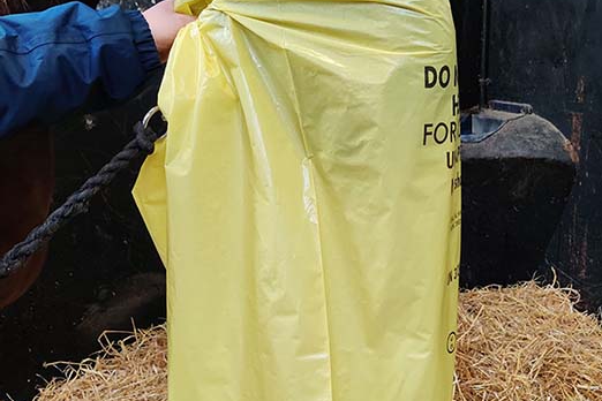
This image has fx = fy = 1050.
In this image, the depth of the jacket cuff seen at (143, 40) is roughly 164.2 centimetres.
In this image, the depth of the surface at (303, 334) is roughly 156.4 centimetres.
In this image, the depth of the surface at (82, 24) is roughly 160.4 centimetres.
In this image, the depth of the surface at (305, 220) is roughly 157.0 centimetres.
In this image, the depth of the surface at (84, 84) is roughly 159.4 centimetres.
